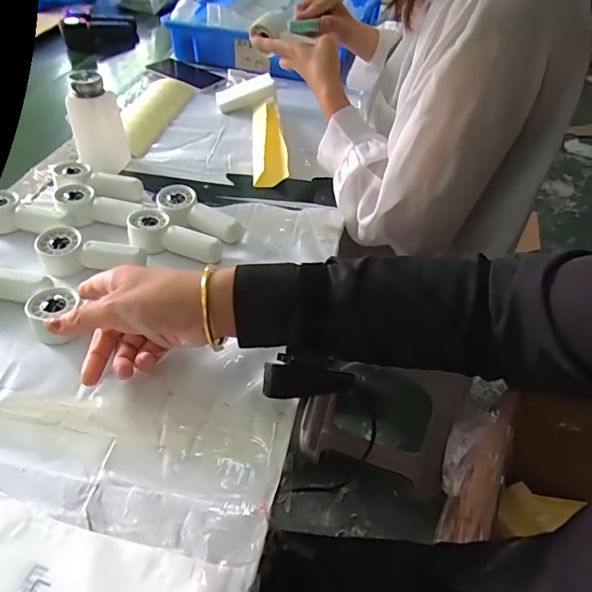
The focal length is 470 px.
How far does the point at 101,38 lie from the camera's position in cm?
112.2

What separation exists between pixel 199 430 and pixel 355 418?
2.867ft

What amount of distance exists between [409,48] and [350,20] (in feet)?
0.632

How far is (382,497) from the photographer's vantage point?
106.5 cm

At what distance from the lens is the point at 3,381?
0.408 m

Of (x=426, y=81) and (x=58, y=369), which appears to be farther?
(x=426, y=81)

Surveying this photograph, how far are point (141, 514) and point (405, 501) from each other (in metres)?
0.862

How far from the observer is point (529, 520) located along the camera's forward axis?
872 millimetres

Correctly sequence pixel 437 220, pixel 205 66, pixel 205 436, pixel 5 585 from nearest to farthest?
pixel 5 585 < pixel 205 436 < pixel 437 220 < pixel 205 66

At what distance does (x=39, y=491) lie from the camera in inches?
13.47

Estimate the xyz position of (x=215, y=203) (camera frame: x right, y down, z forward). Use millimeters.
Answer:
(-107, -124, 626)

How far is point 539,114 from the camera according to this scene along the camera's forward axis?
47.8 cm

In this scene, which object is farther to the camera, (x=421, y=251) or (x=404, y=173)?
(x=421, y=251)

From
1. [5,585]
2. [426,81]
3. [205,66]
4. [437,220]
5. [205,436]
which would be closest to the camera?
[5,585]

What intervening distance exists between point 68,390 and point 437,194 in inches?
16.86

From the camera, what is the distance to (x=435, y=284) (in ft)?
1.127

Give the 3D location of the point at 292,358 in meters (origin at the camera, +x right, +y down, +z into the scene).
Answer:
(-0.003, 0.050, 0.372)

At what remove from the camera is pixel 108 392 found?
40.1 centimetres

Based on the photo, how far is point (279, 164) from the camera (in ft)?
2.185

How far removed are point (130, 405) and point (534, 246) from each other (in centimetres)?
131.1

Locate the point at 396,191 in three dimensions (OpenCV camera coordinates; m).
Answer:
(0.114, -0.118, 0.528)

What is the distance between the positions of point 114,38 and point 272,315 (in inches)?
43.91

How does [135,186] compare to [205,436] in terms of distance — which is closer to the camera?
[205,436]
